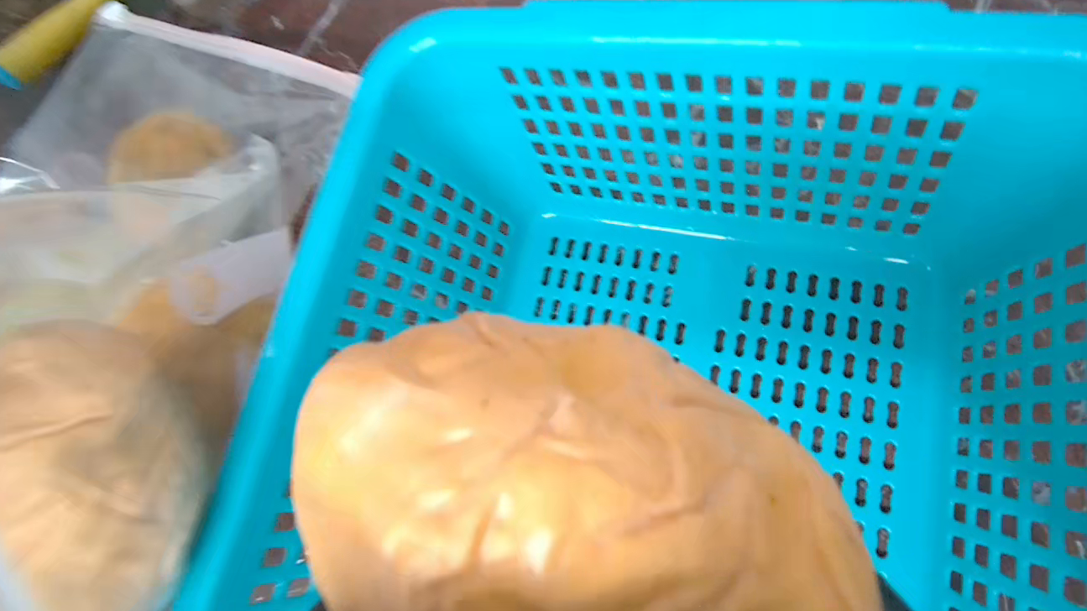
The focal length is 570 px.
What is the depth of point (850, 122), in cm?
20.1
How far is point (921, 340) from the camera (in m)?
0.23
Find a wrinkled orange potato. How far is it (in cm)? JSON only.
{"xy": [586, 524], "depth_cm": 6.1}
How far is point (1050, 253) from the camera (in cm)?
17.8
